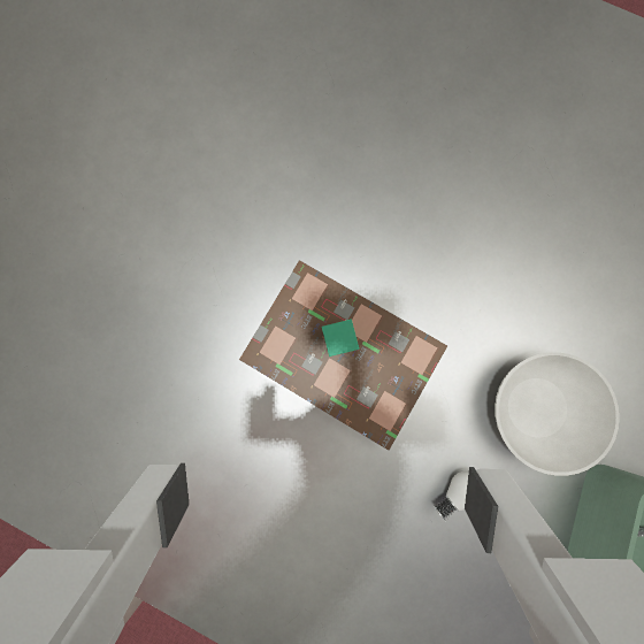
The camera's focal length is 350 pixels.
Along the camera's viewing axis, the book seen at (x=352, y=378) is 354 mm out.
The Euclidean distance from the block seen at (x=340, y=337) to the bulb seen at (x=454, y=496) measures 190 mm.
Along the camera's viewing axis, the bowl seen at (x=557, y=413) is 366 mm out.
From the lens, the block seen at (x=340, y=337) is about 329 mm away.
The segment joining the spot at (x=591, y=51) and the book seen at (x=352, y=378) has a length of 462 mm.
